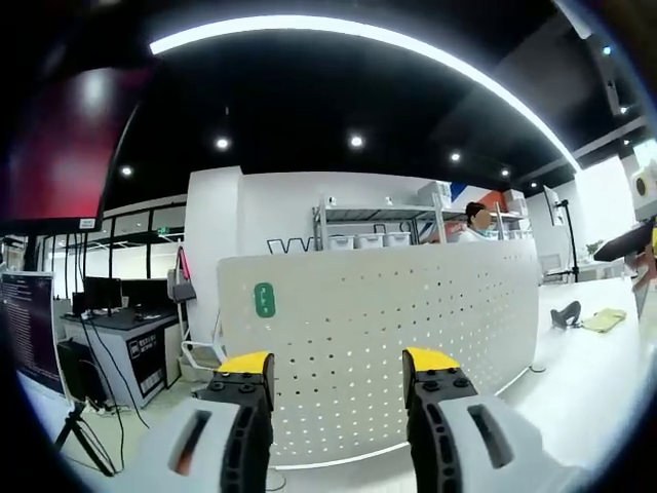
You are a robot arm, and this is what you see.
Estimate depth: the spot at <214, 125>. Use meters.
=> 2.15 metres
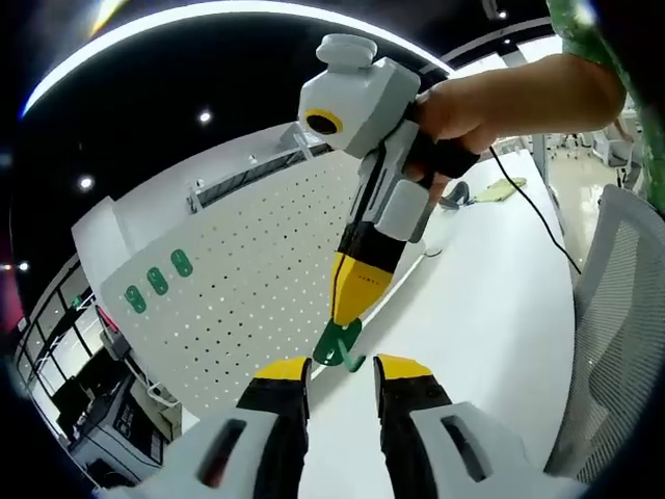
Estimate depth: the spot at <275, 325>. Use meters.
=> 0.36 metres
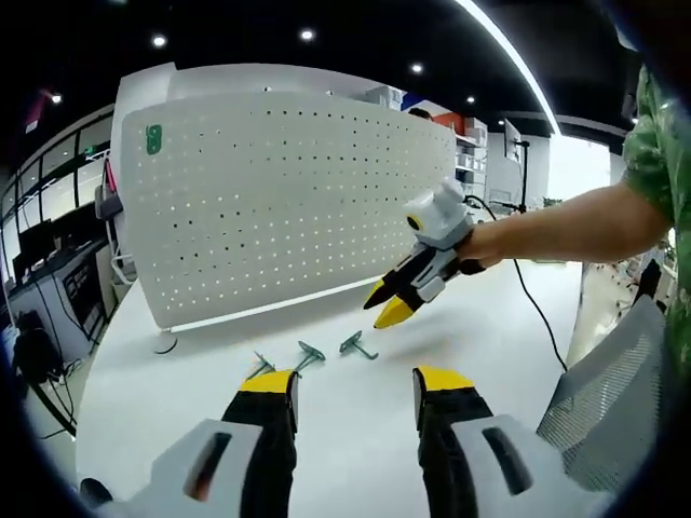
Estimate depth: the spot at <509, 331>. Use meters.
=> 0.31 metres
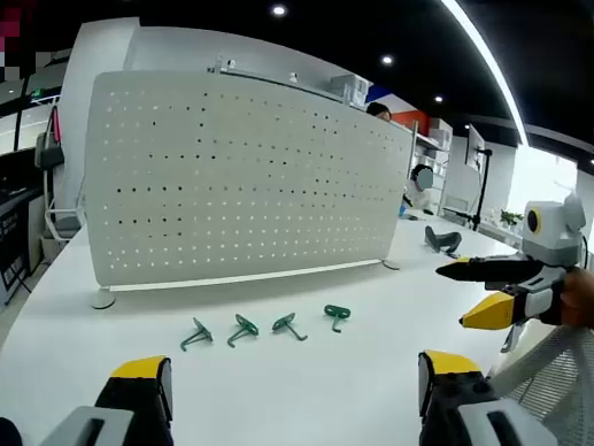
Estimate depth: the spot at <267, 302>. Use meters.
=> 0.40 metres
